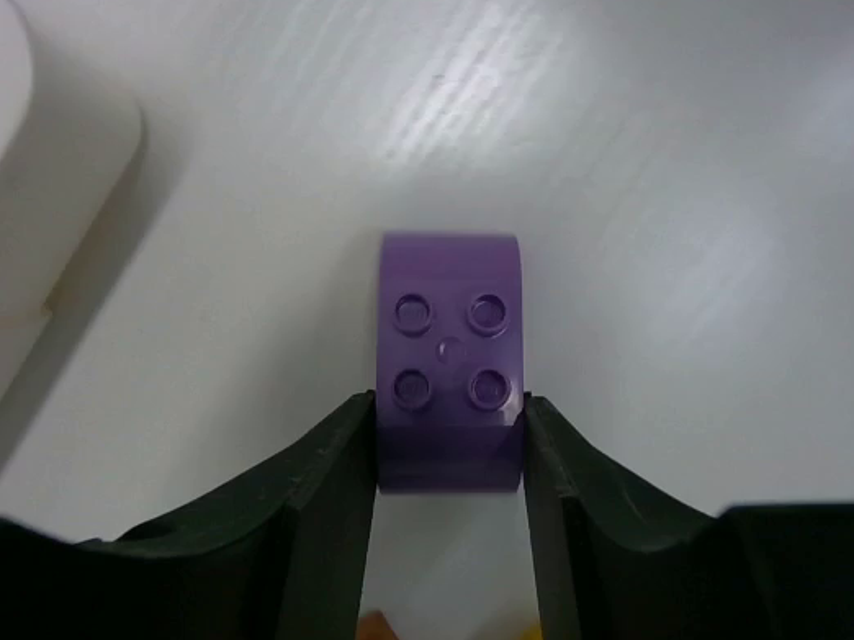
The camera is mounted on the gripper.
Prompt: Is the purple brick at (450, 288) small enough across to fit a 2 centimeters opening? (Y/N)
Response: N.

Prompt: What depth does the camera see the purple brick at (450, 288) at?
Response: About 13.6 centimeters from the camera.

